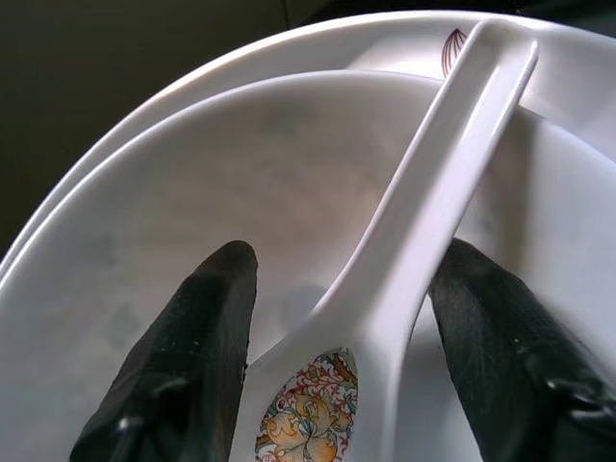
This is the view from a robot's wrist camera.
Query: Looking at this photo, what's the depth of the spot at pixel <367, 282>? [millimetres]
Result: approx. 94 millimetres
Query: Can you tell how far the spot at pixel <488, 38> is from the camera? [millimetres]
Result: approx. 97 millimetres
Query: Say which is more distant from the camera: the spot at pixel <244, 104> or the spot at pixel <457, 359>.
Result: the spot at pixel <244, 104>
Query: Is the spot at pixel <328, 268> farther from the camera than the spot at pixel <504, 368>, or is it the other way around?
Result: the spot at pixel <328, 268>
